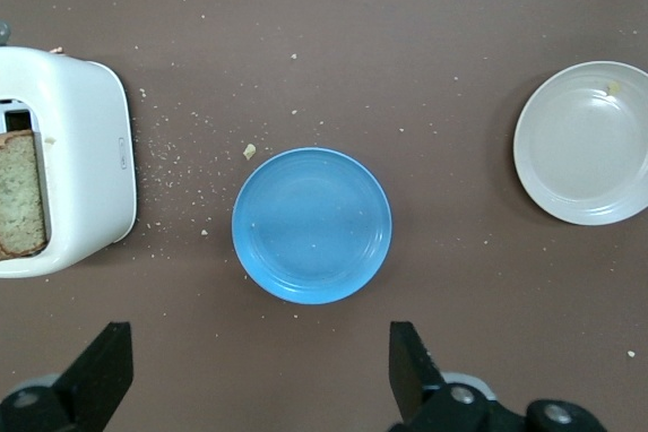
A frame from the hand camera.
Of the blue plate at (313, 223) and the white toaster at (77, 150), the one sitting further away is the blue plate.
The width across the blue plate at (313, 223) works out to 19.9 centimeters.
The depth of the beige plate at (584, 144) is 53.4 centimeters.
